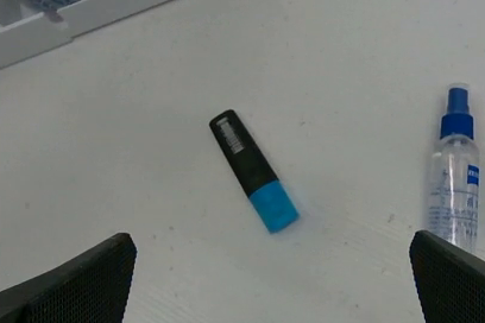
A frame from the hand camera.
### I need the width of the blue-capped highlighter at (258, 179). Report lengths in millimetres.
About 26 millimetres

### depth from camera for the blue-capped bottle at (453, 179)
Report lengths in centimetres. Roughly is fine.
About 32 centimetres

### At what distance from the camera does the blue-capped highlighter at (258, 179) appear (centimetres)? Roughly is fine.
About 35 centimetres

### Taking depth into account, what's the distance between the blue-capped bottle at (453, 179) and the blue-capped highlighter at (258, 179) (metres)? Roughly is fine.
About 0.14 metres

